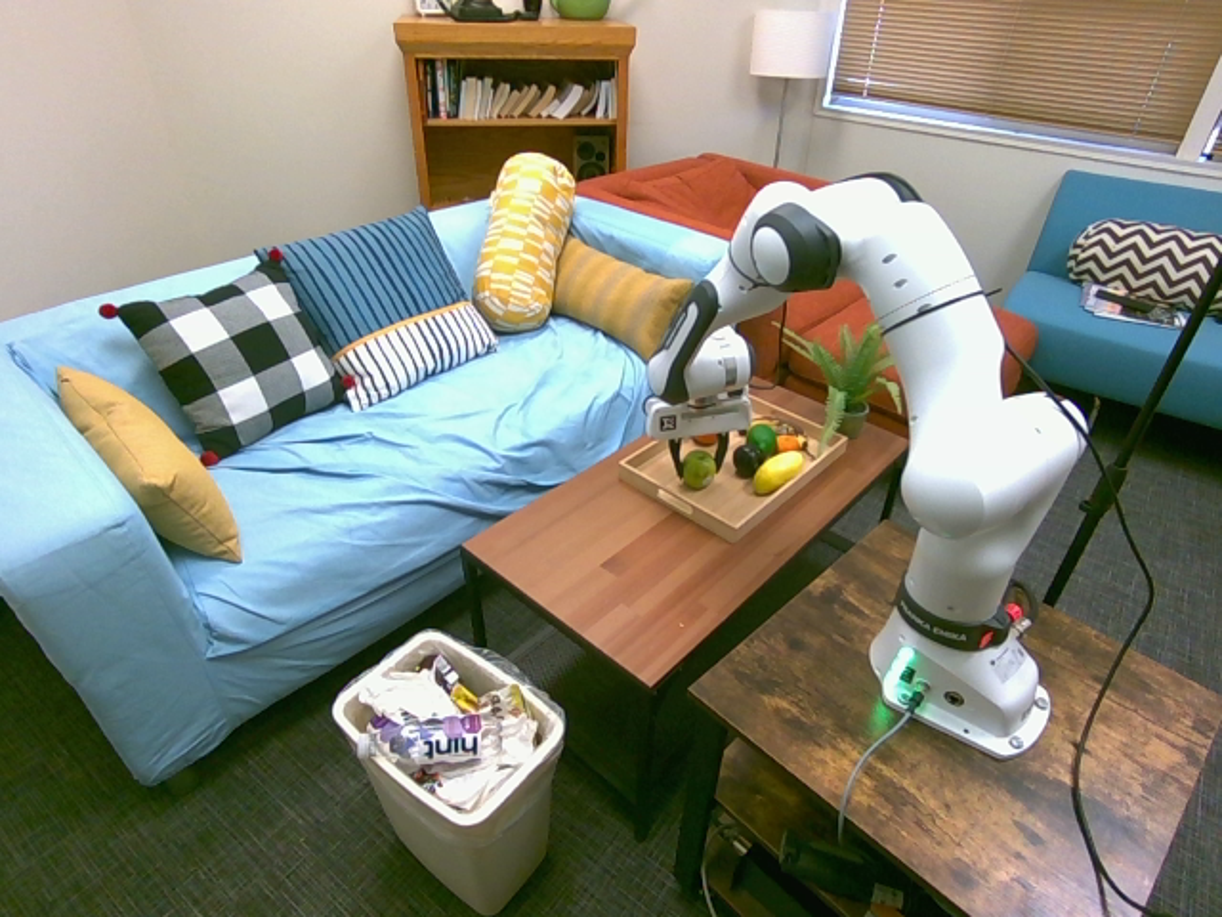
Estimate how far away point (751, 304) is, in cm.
106.6
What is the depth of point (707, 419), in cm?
140.8
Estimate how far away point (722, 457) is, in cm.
146.5
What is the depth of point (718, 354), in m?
1.228
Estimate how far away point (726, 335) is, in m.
1.255
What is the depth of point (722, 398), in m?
1.368
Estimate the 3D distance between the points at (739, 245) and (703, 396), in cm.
27.0
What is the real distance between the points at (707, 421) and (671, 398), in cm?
20.5
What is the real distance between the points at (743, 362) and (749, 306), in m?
0.179
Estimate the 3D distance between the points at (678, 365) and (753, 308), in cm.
15.8
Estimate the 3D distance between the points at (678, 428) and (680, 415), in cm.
2.7
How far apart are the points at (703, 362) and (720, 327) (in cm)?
11.9
